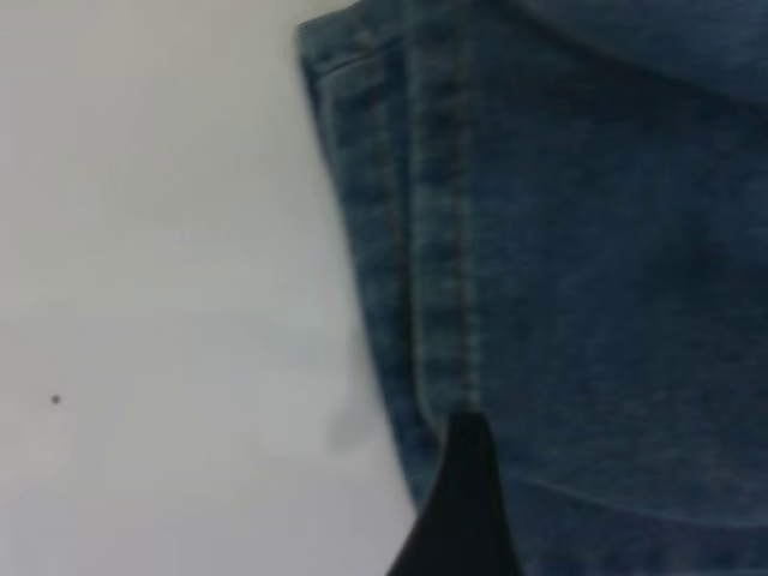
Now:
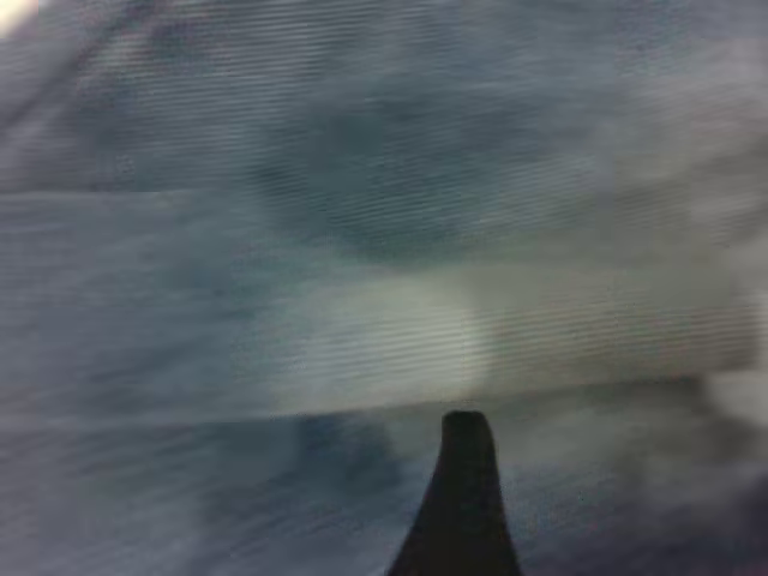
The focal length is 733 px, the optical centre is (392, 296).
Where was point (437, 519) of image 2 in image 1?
on the gripper
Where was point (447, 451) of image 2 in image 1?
on the gripper
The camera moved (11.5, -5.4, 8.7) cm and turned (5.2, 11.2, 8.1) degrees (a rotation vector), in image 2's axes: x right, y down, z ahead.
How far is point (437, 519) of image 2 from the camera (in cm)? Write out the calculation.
In image 1: it moves with the camera, so can't triangulate
Depth ≈ 9.2 cm
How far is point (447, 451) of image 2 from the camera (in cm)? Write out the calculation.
In image 1: it moves with the camera, so can't triangulate
Depth ≈ 11.0 cm
